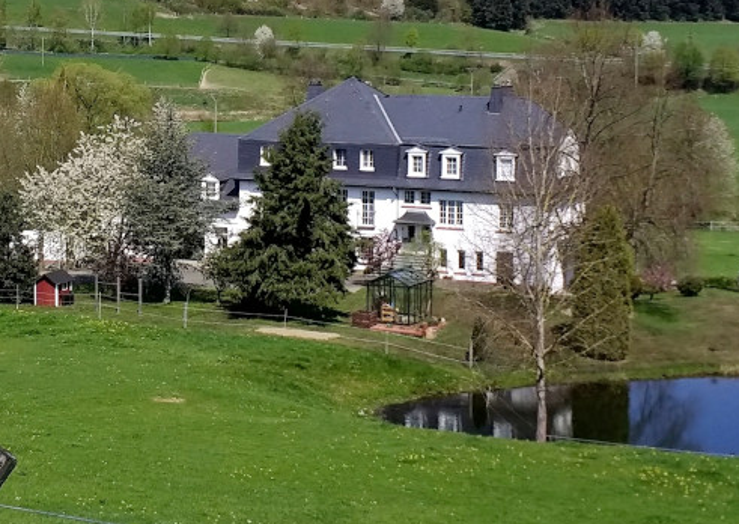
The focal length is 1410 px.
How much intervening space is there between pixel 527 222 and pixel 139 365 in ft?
44.8

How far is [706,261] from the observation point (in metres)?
73.6

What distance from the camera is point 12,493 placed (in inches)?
790

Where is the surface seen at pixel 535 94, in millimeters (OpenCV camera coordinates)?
(6336, -6542, 55962)

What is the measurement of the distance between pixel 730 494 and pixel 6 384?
54.0 ft

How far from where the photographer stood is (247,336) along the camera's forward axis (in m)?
45.8

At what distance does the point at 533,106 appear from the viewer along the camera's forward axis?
185ft

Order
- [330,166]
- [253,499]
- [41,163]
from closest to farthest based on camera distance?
[253,499]
[330,166]
[41,163]

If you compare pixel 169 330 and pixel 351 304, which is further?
pixel 351 304

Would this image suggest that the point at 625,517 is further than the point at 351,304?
No

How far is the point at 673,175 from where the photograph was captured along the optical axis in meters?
64.7

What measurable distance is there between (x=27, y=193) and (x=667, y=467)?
38028 mm

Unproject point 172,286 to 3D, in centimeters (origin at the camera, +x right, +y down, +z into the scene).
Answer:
(-820, 104, 5814)

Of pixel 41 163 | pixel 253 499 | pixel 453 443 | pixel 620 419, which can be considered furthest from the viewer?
pixel 41 163

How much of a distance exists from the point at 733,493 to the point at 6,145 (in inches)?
1931

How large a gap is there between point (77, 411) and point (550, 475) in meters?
9.98

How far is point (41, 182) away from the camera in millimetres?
60527

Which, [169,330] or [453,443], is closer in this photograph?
[453,443]

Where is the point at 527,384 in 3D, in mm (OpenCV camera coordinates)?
(5131, 4043, 47916)

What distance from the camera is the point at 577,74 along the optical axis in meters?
62.5

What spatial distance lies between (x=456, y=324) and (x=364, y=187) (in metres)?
17.2

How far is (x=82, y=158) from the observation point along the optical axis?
5993 centimetres

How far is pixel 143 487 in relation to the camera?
22.5 meters
